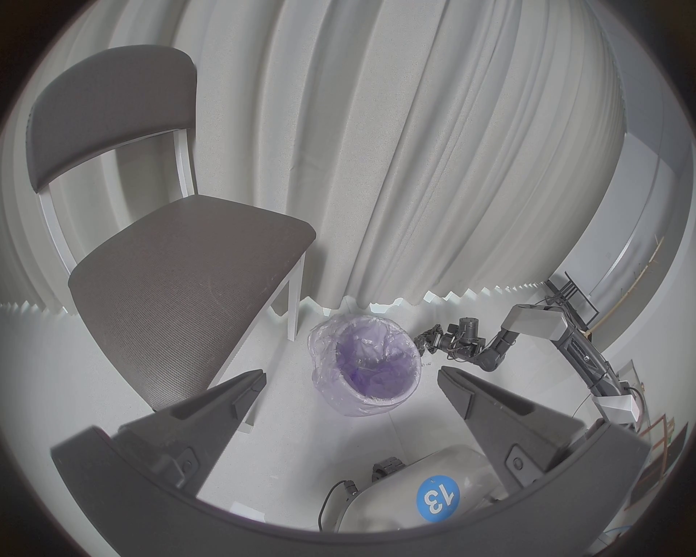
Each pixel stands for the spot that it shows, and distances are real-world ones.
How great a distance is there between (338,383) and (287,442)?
275mm

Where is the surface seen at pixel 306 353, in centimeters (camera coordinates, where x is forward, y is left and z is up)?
(61.8, 14.0, -25.2)

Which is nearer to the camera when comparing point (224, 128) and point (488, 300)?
point (224, 128)

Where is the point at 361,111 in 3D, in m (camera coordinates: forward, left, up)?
(0.354, -0.035, 0.401)

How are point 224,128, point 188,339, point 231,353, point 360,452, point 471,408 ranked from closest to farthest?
point 471,408 < point 188,339 < point 231,353 < point 224,128 < point 360,452

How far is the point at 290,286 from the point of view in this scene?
18.33 inches

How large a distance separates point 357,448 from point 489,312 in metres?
1.187

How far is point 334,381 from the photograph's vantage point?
1.217 feet

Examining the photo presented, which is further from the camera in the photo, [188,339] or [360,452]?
[360,452]

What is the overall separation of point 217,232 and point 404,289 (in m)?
0.798

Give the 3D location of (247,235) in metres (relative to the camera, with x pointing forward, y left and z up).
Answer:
(0.290, 0.166, 0.074)

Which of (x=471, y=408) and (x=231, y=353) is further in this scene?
(x=231, y=353)

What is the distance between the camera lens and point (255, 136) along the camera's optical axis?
36.7 cm

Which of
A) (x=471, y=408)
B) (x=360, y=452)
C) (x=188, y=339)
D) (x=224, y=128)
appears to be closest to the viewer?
(x=471, y=408)

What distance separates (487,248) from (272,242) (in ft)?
3.382

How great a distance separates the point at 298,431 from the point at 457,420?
22.58 inches

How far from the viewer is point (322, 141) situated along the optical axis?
36.9 centimetres

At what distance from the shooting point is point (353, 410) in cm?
37.7

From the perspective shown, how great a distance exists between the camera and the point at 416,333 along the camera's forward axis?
829mm

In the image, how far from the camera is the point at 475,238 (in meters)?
0.771

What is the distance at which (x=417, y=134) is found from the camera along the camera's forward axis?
1.339ft

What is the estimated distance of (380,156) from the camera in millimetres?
404

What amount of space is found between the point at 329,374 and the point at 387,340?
21.0 cm
